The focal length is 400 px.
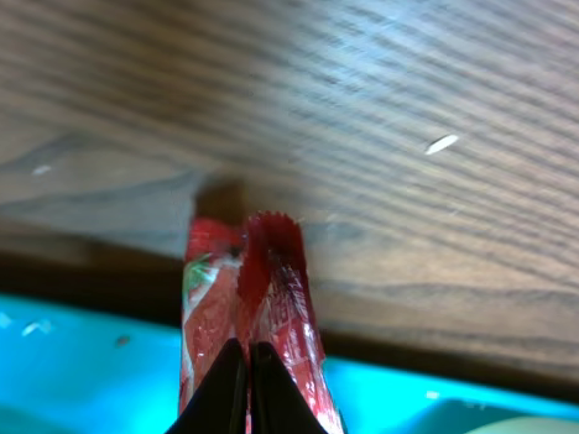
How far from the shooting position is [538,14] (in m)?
0.109

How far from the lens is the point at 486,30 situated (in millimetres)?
108

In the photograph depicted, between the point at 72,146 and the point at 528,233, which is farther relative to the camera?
the point at 528,233

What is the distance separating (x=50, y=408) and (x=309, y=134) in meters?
0.130

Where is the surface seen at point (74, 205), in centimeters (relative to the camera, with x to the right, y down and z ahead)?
(-6.2, -0.3, 11.0)

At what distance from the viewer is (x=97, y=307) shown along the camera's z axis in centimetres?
12.4

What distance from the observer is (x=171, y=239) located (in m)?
0.118

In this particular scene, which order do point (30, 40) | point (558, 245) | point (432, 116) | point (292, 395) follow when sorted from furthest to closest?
point (558, 245) > point (432, 116) > point (30, 40) > point (292, 395)

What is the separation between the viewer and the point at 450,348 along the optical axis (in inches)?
5.84

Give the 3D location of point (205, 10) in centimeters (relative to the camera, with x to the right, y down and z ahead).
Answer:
(-2.1, -5.1, 9.7)

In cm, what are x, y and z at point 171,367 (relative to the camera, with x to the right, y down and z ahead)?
(-4.0, 5.1, 13.3)

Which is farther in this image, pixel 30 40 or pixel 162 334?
pixel 162 334

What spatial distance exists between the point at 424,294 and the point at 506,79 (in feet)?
0.226

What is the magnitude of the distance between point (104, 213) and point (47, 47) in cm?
4.6

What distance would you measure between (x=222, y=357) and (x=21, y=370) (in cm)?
9.2

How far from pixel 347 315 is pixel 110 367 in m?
0.082

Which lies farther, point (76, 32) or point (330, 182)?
point (330, 182)

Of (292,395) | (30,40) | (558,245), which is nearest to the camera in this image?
(292,395)

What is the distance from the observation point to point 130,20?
0.310 ft

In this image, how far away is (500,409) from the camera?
0.154 metres

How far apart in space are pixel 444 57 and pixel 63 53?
98mm

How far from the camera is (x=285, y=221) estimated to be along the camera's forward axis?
117 mm

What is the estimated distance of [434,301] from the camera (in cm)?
13.9
